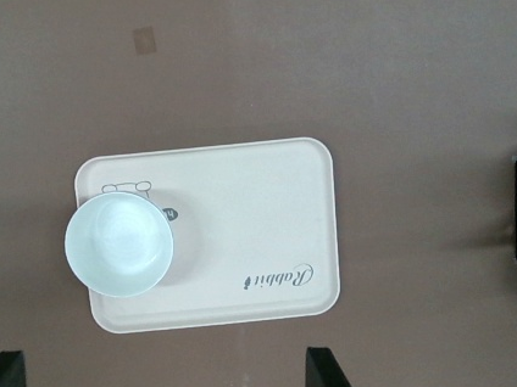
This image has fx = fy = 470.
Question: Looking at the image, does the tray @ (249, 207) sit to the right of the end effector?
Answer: yep

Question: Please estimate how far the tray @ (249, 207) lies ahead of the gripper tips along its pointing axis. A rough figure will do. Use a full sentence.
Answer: The fingertips would draw level with the tray @ (249, 207) after a forward move of 41 cm.

